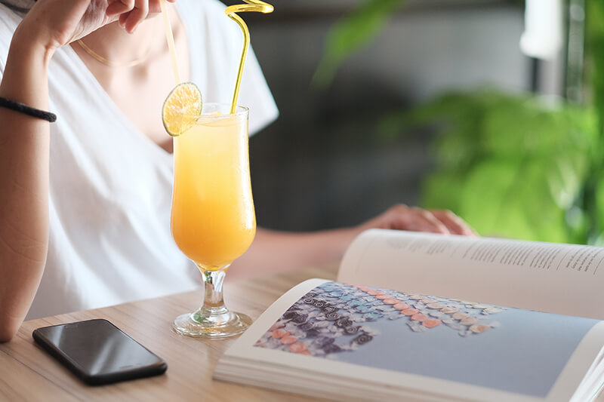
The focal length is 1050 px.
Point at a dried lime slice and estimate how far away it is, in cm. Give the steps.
Location: (181, 108)
Opposite edges: (170, 134), (192, 83)
Span in pixels = sqrt((192 - 170)^2 + (134 - 83)^2) = 56 px
Physical span ≈ 4.8 cm
Depth = focal length * physical span / span in pixels = 1050 * 4.8 / 56 = 90.0 cm
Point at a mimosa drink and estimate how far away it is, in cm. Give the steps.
Location: (212, 210)
Opposite edges: (212, 336), (214, 103)
Span in pixels = sqrt((214 - 212)^2 + (336 - 103)^2) = 233 px
Physical span ≈ 20.3 cm
Depth = focal length * physical span / span in pixels = 1050 * 20.3 / 233 = 91.5 cm
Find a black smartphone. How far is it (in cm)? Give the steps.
Location: (98, 352)
Opposite edges: (32, 334), (164, 370)
Span in pixels = sqrt((164 - 32)^2 + (370 - 334)^2) = 137 px
Physical span ≈ 11.0 cm
Depth = focal length * physical span / span in pixels = 1050 * 11.0 / 137 = 84.3 cm
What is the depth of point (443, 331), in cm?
82.3
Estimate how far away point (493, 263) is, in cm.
98.1
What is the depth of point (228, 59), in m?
1.352
